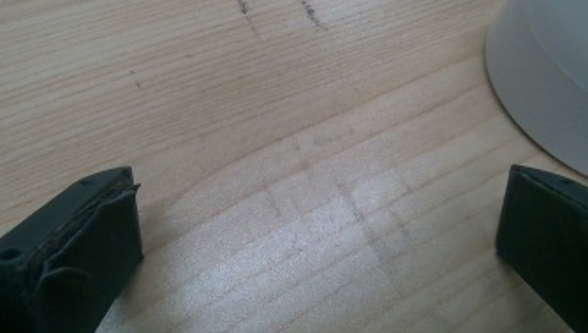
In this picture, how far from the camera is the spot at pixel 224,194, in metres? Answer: 0.104
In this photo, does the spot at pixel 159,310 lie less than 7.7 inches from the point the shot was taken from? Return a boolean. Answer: True
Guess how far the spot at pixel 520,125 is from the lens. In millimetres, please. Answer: 114
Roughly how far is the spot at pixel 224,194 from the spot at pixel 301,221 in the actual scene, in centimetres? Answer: 2.2
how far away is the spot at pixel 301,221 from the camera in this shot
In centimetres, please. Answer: 10.1
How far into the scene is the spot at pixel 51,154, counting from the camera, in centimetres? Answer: 10.7
